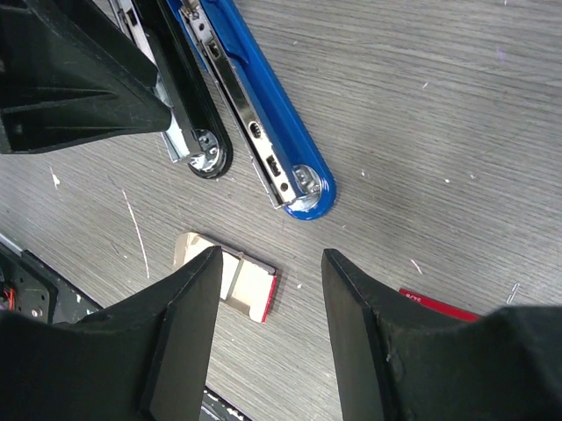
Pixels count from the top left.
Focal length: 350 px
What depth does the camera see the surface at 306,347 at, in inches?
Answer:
9.4 in.
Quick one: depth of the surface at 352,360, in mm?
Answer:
93 mm.
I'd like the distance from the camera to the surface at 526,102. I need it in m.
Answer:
0.161 m.
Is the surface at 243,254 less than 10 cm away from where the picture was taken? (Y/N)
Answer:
N.
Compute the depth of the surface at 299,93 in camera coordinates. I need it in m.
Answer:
0.210 m.
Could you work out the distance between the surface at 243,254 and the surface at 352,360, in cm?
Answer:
16.0 cm.
